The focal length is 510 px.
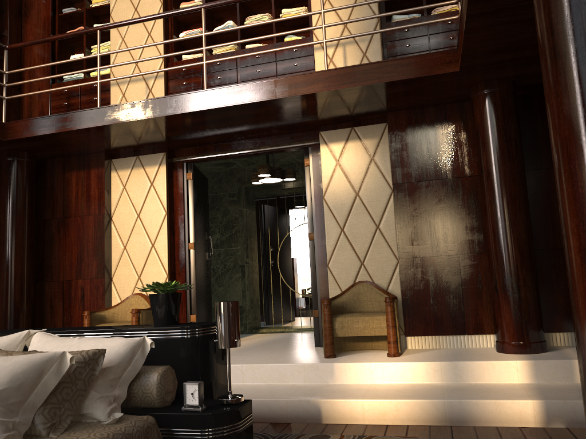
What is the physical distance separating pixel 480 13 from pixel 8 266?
4323mm

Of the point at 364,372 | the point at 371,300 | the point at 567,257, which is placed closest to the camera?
the point at 567,257

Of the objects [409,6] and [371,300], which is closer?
[371,300]

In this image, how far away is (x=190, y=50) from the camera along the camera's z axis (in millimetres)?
4073

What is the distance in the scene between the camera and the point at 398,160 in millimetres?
4147

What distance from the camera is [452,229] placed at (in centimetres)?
397

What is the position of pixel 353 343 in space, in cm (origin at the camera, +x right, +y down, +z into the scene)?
(48, 99, 404)

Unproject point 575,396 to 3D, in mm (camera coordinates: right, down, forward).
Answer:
(1514, 953, 2721)

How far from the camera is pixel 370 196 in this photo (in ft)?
14.0

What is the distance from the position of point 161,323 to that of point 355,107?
2.49 meters

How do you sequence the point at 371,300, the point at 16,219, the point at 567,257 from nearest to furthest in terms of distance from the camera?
the point at 567,257, the point at 371,300, the point at 16,219

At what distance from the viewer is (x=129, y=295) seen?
4645 millimetres

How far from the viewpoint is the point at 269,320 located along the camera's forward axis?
635 centimetres

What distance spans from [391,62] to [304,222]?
3070mm

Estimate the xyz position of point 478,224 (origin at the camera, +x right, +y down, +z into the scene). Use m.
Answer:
(1.44, 0.04, 3.93)

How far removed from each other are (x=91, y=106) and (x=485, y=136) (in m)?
3.81

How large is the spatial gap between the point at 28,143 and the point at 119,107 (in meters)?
1.06

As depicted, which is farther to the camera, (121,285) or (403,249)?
(121,285)

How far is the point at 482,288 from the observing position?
386 cm

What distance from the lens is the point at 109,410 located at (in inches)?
69.7

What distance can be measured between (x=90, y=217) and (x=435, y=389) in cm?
348

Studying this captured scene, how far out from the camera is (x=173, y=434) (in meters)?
1.86
